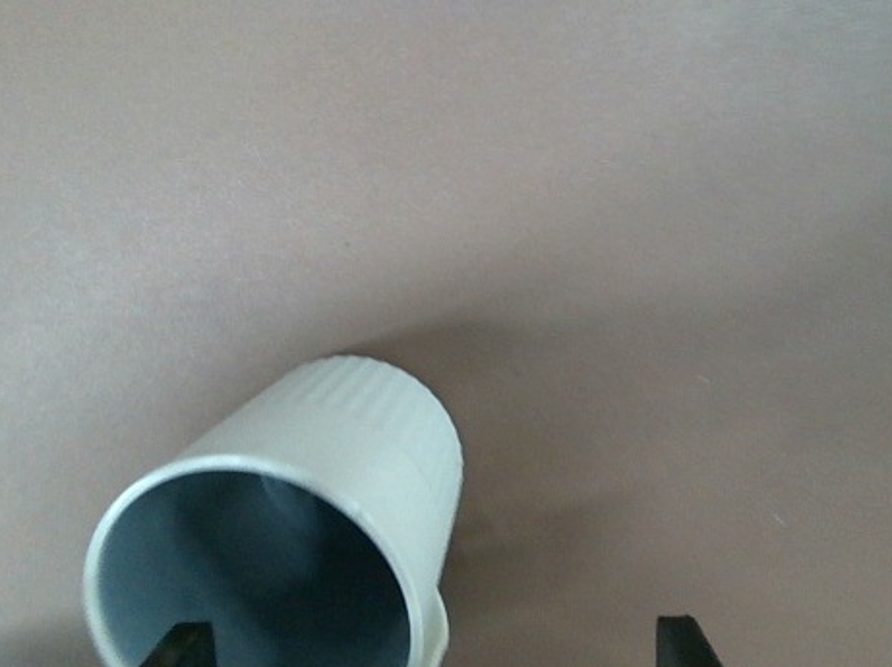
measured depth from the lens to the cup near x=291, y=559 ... 9.2 in
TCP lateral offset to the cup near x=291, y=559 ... Left 2.0 in
